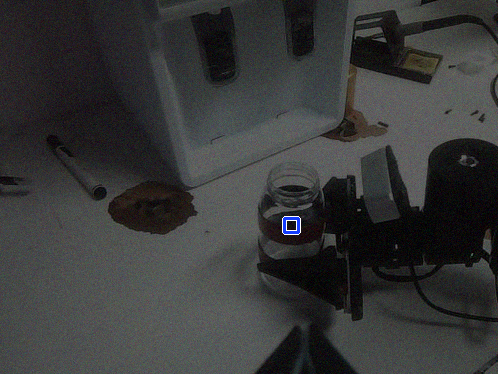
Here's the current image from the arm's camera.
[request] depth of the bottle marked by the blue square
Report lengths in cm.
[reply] I'd estimate 36.6 centimeters.
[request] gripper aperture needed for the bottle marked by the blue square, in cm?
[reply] Something like 5.5 centimeters.
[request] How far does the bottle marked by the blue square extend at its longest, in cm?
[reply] close to 8.5 centimeters
